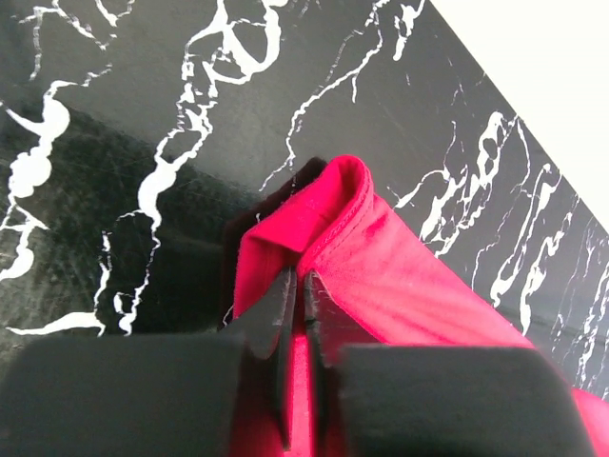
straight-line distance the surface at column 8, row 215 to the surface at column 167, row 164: 4.7 centimetres.
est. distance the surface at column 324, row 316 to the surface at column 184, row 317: 6.3 centimetres.
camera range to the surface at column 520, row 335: 25.4 centimetres.
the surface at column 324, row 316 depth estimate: 9.5 centimetres.
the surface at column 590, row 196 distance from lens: 29.5 centimetres.
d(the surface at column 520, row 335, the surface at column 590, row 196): 13.5 centimetres.
